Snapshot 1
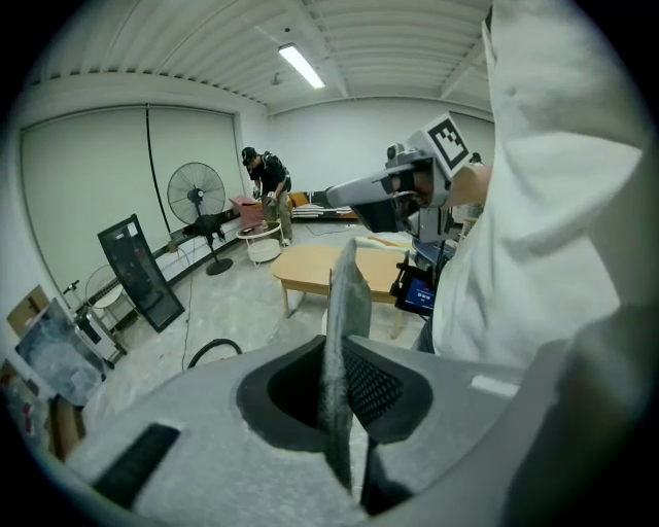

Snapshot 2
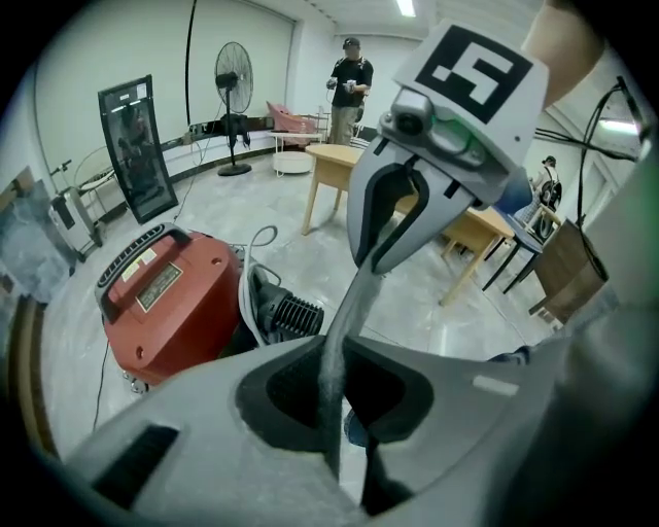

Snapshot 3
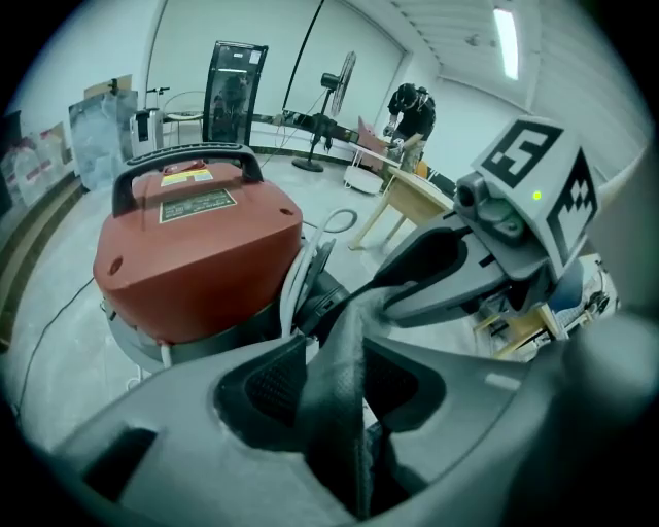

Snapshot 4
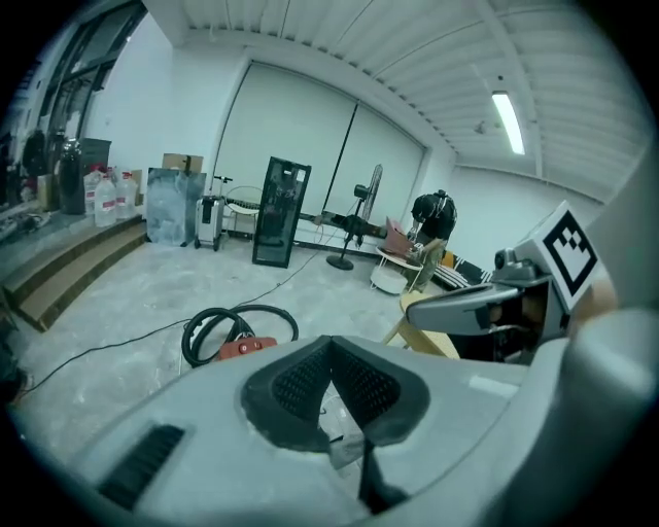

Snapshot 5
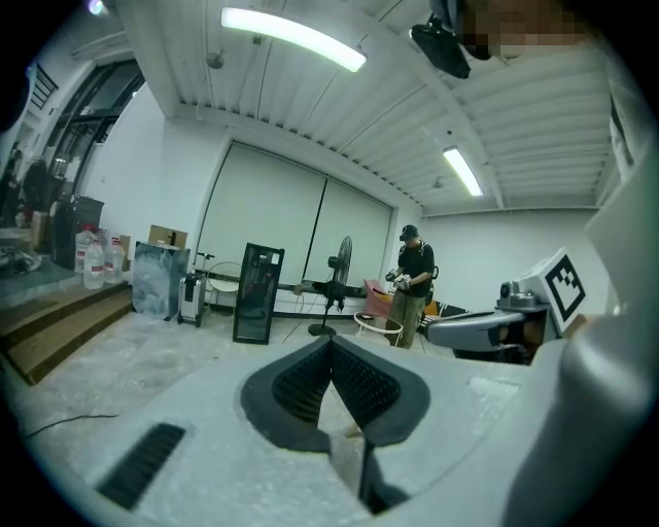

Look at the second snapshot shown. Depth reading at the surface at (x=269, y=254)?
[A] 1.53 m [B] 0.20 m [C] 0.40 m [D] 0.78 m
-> D
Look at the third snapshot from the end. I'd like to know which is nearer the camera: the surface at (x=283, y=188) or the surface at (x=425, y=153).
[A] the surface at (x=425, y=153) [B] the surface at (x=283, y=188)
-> B
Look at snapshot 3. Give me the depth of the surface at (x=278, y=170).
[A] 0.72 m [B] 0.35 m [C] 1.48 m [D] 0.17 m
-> C
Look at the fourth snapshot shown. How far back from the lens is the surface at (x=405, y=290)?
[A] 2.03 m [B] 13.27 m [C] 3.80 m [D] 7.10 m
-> A
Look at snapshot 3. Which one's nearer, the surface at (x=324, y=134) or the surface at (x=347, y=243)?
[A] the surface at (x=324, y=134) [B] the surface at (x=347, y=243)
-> B
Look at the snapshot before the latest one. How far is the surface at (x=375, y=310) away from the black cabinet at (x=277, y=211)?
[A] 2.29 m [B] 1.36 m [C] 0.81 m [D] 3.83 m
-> B
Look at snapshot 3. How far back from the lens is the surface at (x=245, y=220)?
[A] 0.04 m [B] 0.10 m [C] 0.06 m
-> B
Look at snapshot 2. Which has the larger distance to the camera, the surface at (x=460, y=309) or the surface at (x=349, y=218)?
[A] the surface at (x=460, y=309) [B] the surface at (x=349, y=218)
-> A
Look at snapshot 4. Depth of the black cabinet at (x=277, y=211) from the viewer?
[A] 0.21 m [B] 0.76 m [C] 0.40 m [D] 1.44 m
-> D
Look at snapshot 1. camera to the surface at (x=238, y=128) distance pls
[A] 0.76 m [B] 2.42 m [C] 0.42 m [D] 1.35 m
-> B
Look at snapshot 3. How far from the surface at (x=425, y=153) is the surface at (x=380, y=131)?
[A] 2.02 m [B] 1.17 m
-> B
